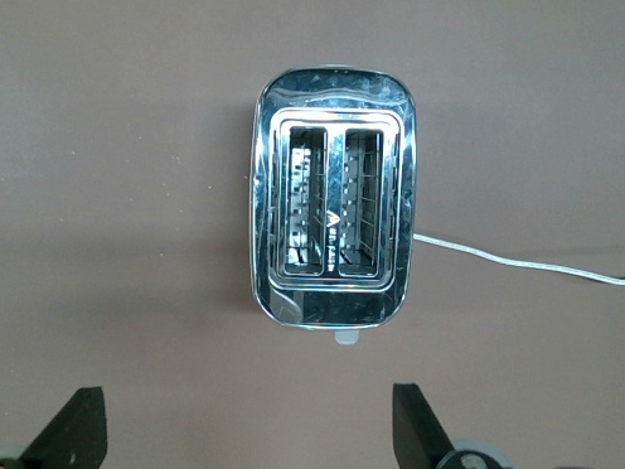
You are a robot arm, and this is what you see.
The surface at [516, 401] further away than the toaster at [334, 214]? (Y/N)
Y
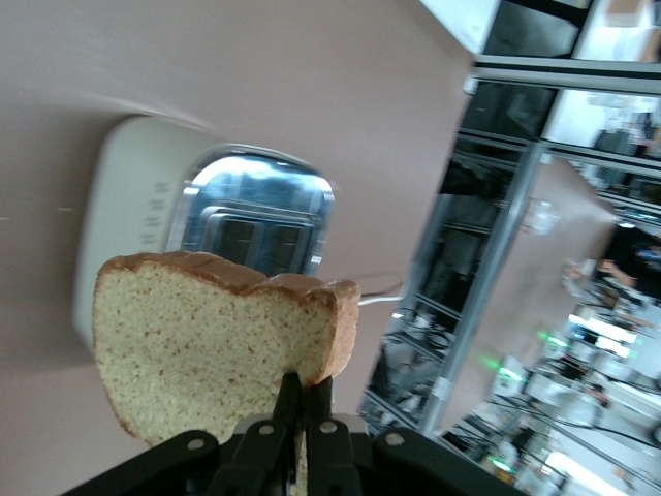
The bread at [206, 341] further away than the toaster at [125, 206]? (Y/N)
N
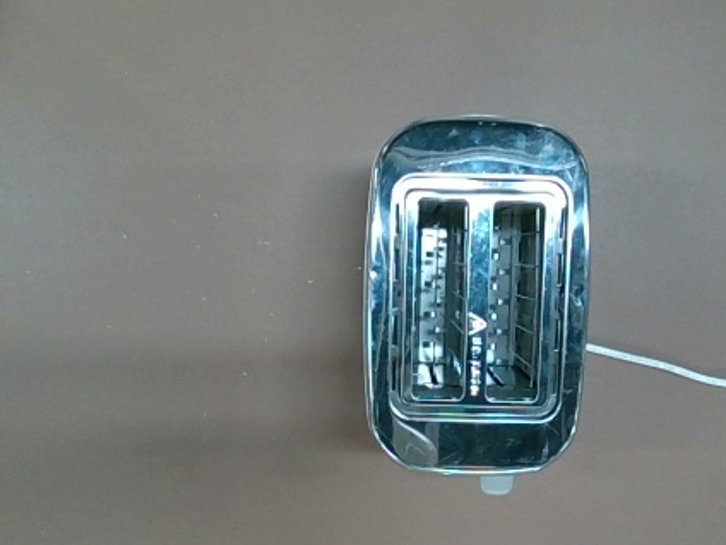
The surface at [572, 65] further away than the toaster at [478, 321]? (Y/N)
Y
